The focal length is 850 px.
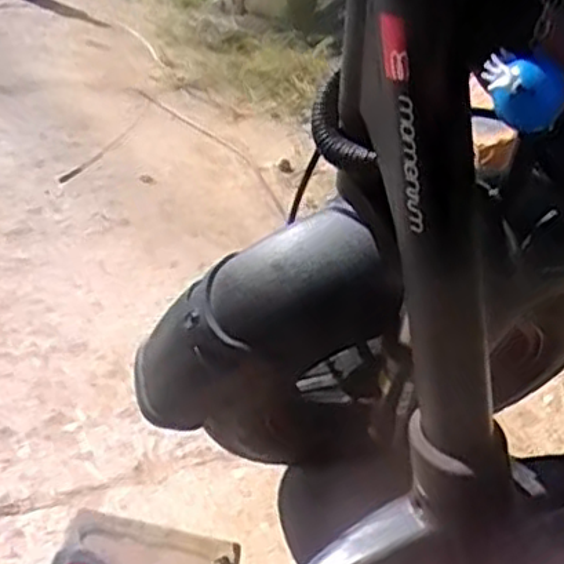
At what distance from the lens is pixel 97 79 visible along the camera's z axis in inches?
82.46

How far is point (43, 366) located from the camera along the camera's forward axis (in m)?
1.095

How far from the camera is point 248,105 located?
72.14 inches

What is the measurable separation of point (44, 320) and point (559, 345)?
704 mm

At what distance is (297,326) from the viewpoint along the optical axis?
66.3 cm

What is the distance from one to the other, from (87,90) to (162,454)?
4.317ft

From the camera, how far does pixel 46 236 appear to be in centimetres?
137.2

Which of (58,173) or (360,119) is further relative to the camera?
(58,173)

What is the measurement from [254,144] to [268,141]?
1.16 inches

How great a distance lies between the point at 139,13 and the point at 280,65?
100.1cm

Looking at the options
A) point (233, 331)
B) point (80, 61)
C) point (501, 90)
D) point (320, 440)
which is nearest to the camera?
point (501, 90)

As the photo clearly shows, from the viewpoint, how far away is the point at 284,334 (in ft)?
2.178

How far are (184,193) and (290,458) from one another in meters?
0.661

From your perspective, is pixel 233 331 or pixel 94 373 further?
pixel 94 373

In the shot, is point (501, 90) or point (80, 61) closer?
point (501, 90)

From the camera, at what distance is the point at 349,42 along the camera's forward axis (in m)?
0.455

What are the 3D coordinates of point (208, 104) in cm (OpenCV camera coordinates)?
(-16.3, -39.8, 188.9)

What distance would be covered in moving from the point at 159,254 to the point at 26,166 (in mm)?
454

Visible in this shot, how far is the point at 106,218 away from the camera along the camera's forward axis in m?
1.419

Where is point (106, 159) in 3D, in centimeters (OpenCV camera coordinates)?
(-34.0, -23.9, 165.0)

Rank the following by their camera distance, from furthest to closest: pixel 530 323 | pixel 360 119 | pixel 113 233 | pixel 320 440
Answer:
pixel 113 233
pixel 320 440
pixel 530 323
pixel 360 119

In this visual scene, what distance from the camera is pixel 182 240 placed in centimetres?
134.3

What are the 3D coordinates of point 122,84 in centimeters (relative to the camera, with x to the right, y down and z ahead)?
(-39.2, -48.5, 208.3)
